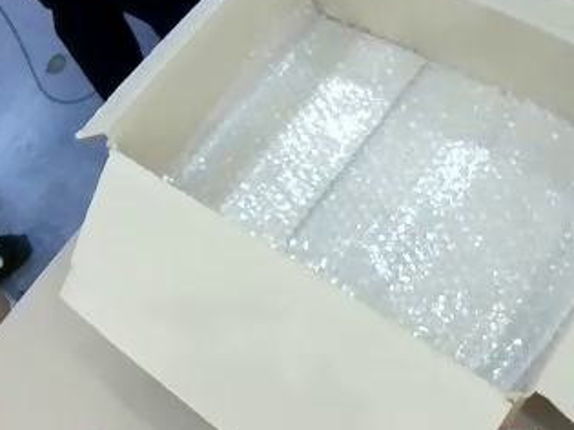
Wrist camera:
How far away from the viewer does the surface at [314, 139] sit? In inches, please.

22.5

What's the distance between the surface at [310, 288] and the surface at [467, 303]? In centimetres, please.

13.6

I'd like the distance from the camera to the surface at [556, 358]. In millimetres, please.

352

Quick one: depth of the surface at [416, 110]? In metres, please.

0.567

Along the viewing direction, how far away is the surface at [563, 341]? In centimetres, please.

35.5

